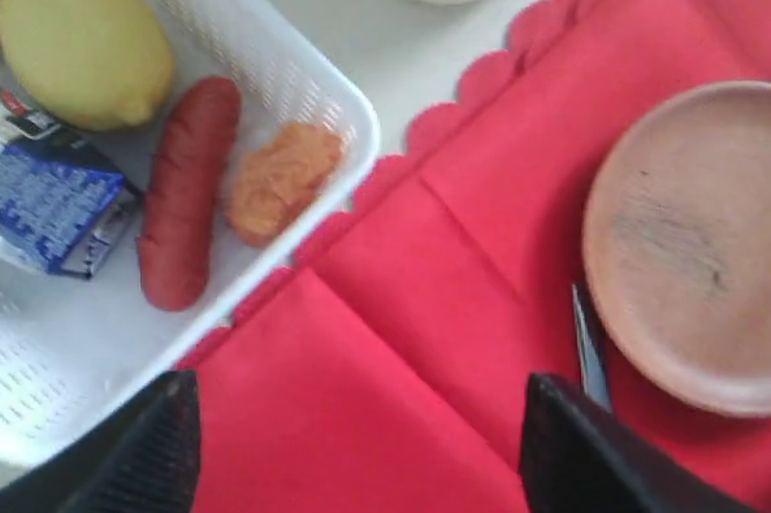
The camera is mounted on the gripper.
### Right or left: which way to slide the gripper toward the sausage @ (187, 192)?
left

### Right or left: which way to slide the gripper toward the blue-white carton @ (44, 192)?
left

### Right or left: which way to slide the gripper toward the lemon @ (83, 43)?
left

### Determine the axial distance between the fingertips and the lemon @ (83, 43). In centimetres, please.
13.3

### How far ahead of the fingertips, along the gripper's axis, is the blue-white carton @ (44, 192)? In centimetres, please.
10.9

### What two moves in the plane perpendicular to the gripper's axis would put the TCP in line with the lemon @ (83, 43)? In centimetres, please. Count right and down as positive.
-9.7, -6.0

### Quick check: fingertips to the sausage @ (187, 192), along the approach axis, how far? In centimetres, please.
13.6

